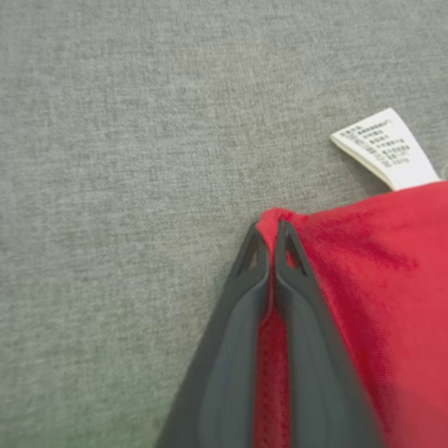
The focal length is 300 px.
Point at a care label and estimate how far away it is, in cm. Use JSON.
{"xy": [387, 149], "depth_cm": 9.7}
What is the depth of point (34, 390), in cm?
7.5
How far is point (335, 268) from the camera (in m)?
0.089
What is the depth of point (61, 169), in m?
0.090
